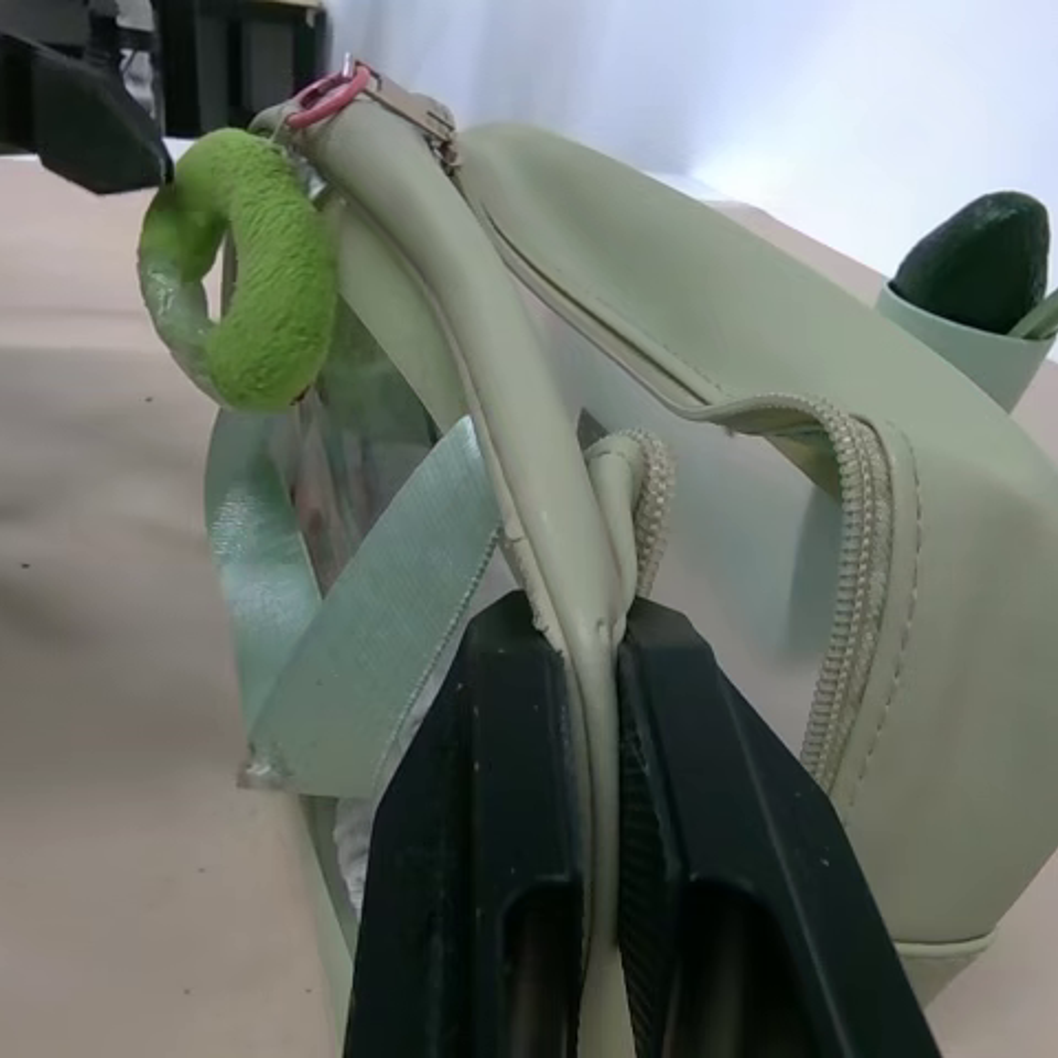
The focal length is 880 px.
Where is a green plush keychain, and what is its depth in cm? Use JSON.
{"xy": [256, 358], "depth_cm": 17.7}
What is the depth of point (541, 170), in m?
0.173
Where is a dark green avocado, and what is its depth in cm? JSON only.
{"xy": [975, 274], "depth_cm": 34.2}
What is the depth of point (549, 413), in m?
0.100
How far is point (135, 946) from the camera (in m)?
0.189
